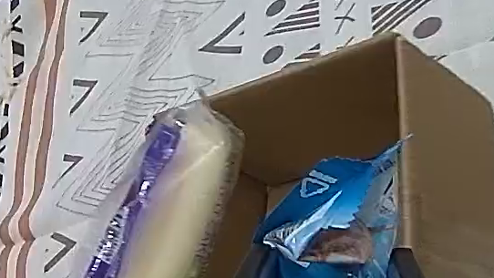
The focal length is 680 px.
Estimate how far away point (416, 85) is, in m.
0.26
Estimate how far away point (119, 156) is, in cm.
53.6
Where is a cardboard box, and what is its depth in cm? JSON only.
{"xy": [376, 92], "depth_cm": 30.4}
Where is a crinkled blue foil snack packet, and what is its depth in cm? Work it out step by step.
Location: (331, 231)
Edge pixels: (277, 254), (388, 258)
Span in the image = sqrt((388 - 277)^2 + (258 - 254)^2) = 111 px
Physical span: about 2.2 cm
Distance from the camera = focal length * physical span / span in the image = 680 * 2.2 / 111 = 13.5 cm
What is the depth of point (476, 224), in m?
0.27
